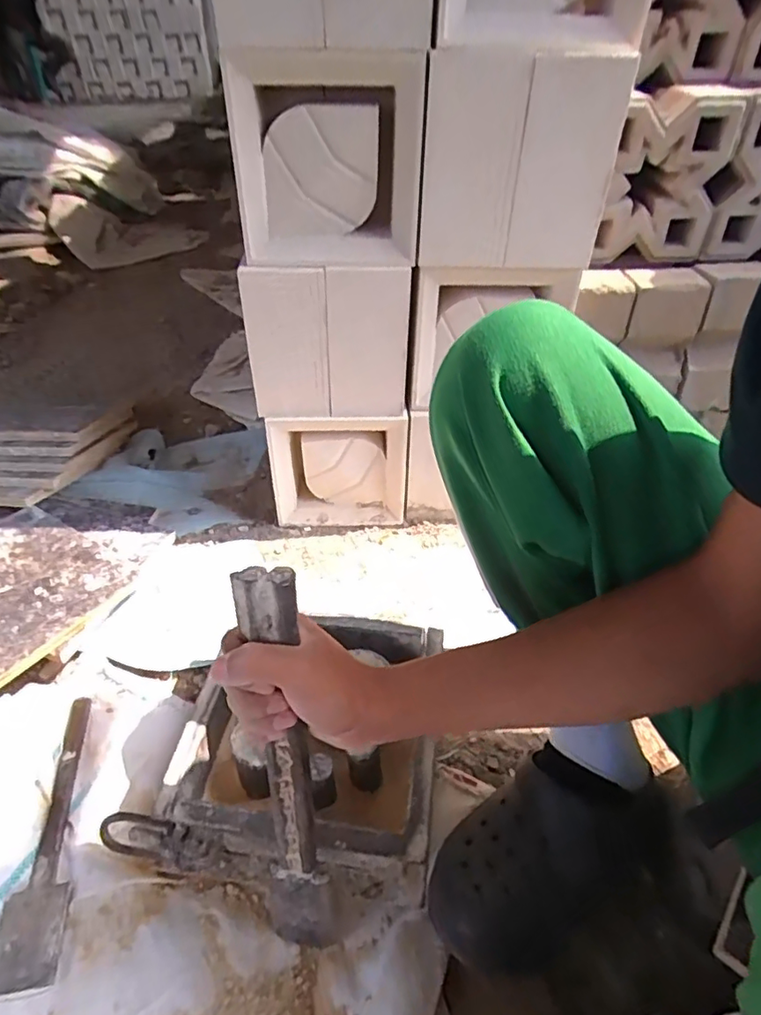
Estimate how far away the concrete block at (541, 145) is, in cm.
63.8
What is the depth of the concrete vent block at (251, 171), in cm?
66.8
